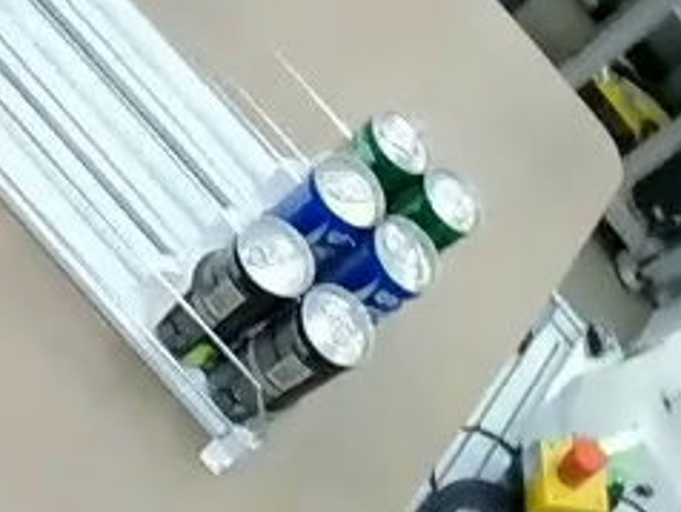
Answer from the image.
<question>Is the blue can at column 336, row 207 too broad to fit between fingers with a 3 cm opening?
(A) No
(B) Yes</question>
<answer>B</answer>
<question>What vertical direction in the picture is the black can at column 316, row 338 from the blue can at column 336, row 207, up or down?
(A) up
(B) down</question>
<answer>B</answer>
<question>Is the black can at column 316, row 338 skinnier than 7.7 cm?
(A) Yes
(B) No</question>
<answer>A</answer>
